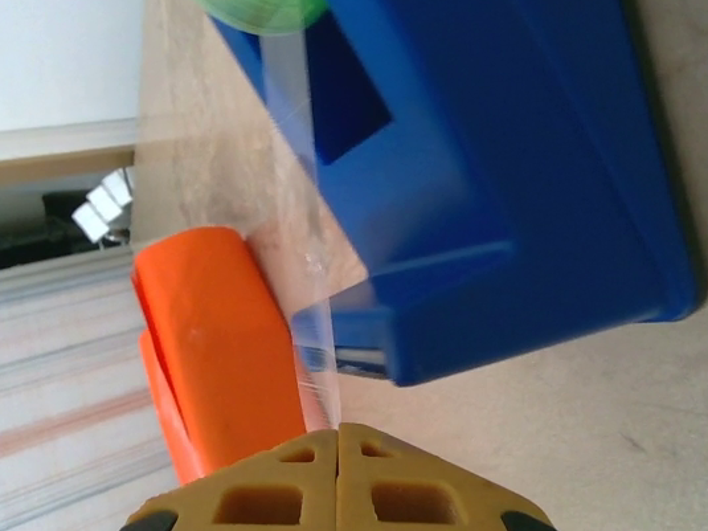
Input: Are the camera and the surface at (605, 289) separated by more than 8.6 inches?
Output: no
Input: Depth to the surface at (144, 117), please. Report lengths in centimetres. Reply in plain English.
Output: From the lens, the surface at (144, 117) is about 54.5 centimetres away.
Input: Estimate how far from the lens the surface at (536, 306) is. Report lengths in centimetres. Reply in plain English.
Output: Along the camera's viewing axis, the surface at (536, 306) is 8.8 centimetres out.
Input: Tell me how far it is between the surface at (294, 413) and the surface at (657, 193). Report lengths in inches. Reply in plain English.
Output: The straight-line distance between the surface at (294, 413) and the surface at (657, 193) is 9.0 inches.
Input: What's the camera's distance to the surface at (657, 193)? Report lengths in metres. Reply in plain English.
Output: The surface at (657, 193) has a depth from the camera of 0.096 metres.
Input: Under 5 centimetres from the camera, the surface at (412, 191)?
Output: no
